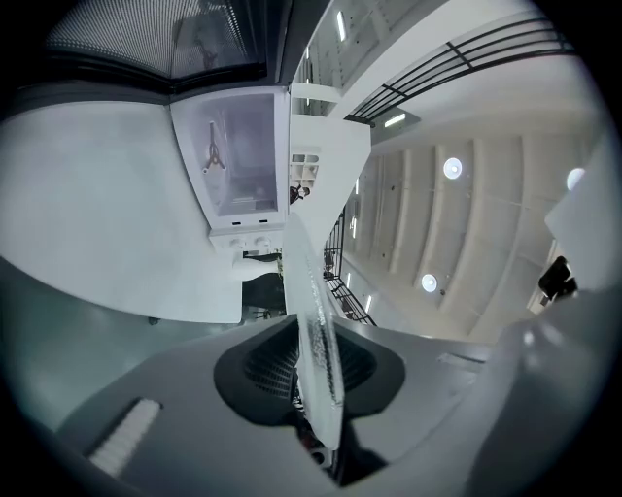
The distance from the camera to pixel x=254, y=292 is 3.6 ft.
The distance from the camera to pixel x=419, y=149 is 13.7 ft.
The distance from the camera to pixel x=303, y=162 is 8.9 ft.
